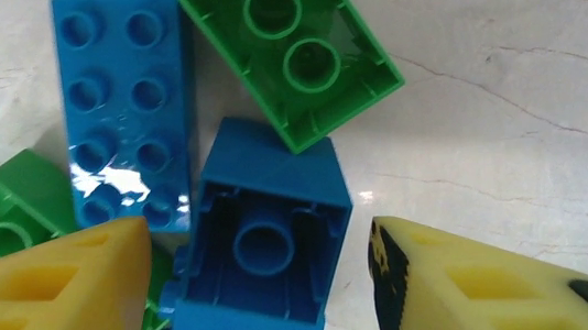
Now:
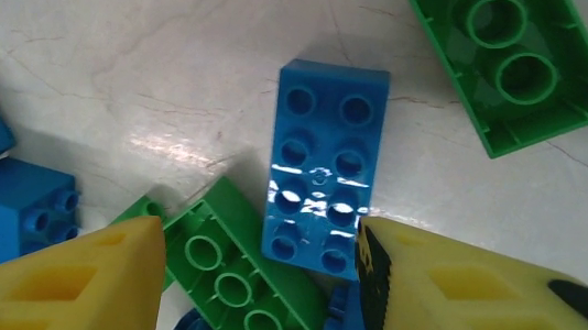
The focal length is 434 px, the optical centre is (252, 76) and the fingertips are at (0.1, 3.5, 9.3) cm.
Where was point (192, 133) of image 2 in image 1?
out of view
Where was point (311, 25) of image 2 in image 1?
out of view
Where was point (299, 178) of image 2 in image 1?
[100, 126]
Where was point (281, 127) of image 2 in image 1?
[66, 69]
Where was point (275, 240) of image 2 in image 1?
[86, 205]
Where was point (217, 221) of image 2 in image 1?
[14, 201]
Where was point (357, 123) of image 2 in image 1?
[147, 44]
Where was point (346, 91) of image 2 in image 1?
[127, 9]
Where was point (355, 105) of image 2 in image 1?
[139, 22]
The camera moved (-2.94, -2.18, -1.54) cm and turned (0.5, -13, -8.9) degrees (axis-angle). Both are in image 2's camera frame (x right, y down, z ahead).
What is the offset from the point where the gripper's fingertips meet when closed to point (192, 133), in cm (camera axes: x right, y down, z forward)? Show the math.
Same point in image 1: out of view, so can't triangulate
Depth by eye ≈ 16.4 cm
Right of the camera = (x - centre x) × depth / focal length = (192 - 252) × 16.4 / 434 = -2.3 cm
Down from the camera = (y - centre y) × depth / focal length = (133 - 76) × 16.4 / 434 = 2.2 cm
Offset = (right, down, depth) - fingertips = (-2.3, 2.2, 16.4) - (0.1, 3.5, 9.3) = (-2.4, -1.3, 7.1) cm
If I closed now, would that point be between the fingertips? no
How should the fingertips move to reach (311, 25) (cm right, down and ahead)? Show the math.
Same point in image 1: out of view, so can't triangulate
Depth by eye ≈ 14.2 cm
Right of the camera = (x - centre x) × depth / focal length = (311 - 252) × 14.2 / 434 = 1.9 cm
Down from the camera = (y - centre y) × depth / focal length = (25 - 76) × 14.2 / 434 = -1.7 cm
Offset = (right, down, depth) - fingertips = (1.9, -1.7, 14.2) - (0.1, 3.5, 9.3) = (1.8, -5.2, 4.9) cm
If I closed now, would that point be between the fingertips? no
